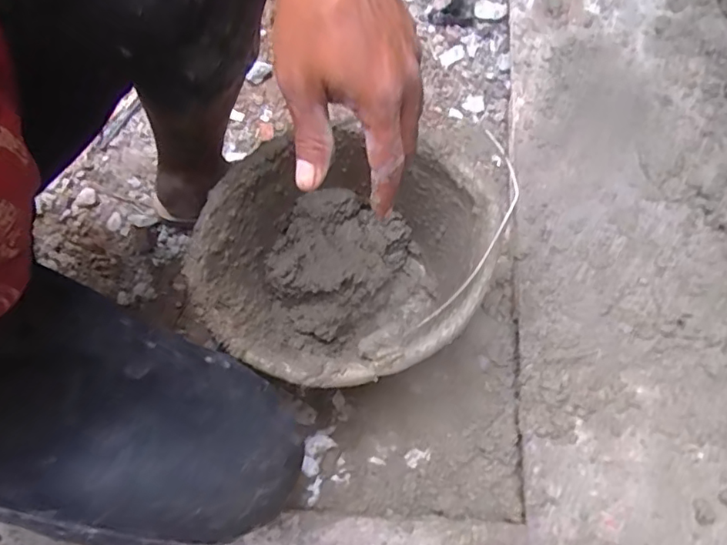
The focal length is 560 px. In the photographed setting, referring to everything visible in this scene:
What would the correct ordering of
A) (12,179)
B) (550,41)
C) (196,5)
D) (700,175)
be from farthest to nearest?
1. (550,41)
2. (700,175)
3. (196,5)
4. (12,179)

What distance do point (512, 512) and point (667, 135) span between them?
532 millimetres

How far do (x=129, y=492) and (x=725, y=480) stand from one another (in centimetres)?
61.1

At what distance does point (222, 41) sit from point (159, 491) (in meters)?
0.366

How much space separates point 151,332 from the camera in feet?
1.662

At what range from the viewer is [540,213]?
738 millimetres

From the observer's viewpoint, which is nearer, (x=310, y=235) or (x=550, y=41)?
(x=310, y=235)

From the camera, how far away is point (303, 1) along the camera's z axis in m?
0.303

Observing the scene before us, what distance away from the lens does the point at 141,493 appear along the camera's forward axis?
0.433 meters

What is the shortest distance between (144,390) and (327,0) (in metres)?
0.329

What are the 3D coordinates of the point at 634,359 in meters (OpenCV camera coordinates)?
(0.323, 0.103, 0.671)

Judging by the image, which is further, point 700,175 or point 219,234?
point 700,175

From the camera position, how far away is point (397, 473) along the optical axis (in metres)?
0.677

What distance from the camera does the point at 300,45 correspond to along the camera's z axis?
1.024 feet

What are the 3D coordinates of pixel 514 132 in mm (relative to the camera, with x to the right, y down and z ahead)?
(210, -195, 780)

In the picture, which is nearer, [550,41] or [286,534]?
[286,534]

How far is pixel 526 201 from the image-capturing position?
743 millimetres

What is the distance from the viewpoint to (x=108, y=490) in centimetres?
42.7

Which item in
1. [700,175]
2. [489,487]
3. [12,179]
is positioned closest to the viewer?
[12,179]

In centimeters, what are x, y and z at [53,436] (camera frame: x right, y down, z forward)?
(-23.3, 12.3, 42.3)

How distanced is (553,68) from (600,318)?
36.3 centimetres

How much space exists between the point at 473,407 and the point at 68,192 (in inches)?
26.57

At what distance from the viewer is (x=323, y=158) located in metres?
0.350
